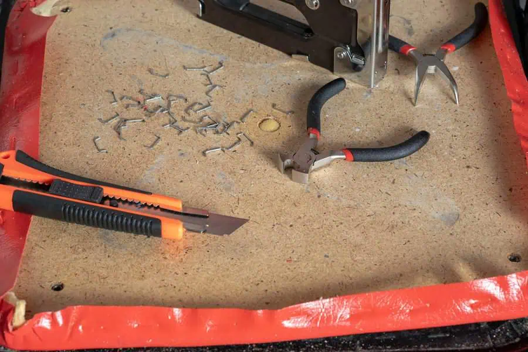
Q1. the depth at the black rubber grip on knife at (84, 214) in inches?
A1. It's 25.1 in away.

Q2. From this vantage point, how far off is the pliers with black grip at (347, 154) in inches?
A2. I'd say 26.8 in.

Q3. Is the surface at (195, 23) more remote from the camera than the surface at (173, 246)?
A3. Yes.

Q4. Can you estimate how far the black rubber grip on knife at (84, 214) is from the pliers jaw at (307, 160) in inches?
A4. They're about 5.4 in apart.

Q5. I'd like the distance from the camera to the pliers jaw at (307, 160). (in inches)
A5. About 26.8 in.

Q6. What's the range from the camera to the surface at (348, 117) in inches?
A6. Looks like 28.4 in.

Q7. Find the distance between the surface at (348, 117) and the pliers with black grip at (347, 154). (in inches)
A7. The distance is about 1.8 in.

